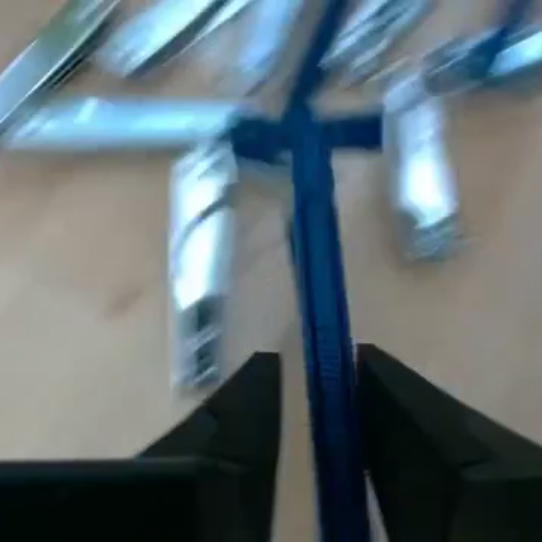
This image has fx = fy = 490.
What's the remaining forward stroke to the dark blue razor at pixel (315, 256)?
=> 12mm
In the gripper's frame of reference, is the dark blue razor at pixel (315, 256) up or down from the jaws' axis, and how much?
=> 21mm up
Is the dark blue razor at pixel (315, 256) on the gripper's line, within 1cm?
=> no
